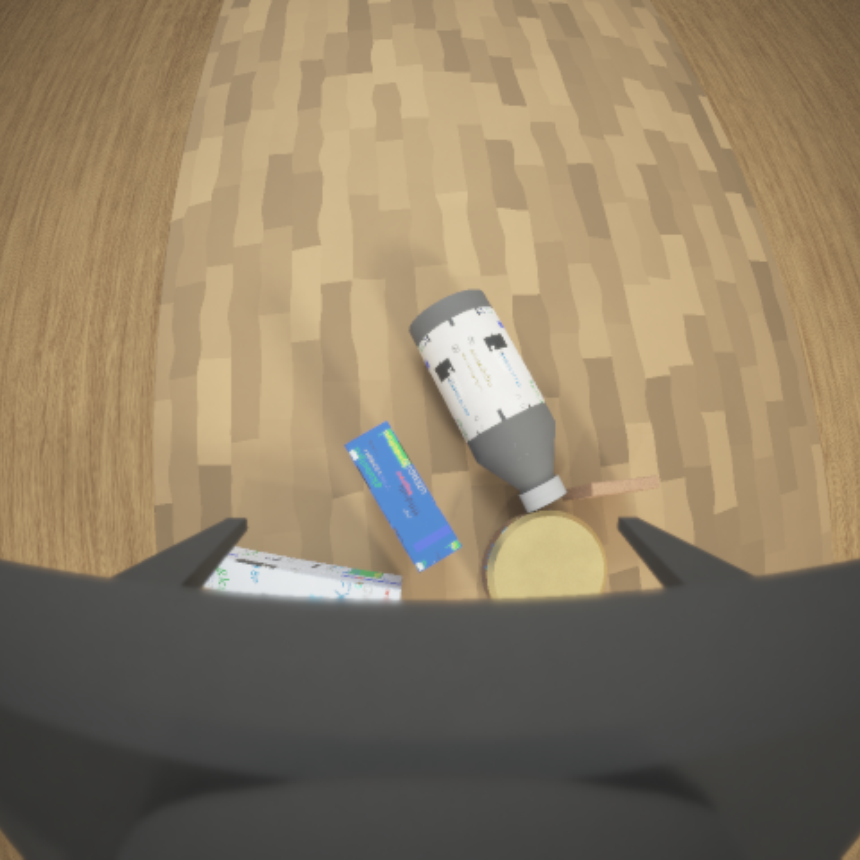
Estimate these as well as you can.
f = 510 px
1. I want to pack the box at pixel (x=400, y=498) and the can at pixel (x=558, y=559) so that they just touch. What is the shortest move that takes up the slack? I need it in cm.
3
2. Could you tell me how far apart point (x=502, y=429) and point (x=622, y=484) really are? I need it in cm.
8
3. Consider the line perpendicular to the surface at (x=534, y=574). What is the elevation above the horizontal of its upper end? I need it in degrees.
90
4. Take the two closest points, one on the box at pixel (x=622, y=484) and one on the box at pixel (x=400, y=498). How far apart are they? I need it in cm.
9
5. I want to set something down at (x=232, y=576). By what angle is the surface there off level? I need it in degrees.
0
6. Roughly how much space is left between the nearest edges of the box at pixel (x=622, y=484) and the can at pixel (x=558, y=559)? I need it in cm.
1
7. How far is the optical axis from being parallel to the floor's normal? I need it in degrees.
11
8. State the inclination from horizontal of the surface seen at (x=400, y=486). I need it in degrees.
0
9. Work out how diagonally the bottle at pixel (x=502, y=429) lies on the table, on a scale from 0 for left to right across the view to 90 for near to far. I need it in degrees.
63
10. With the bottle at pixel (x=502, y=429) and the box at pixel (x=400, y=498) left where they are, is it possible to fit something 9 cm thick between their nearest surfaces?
No
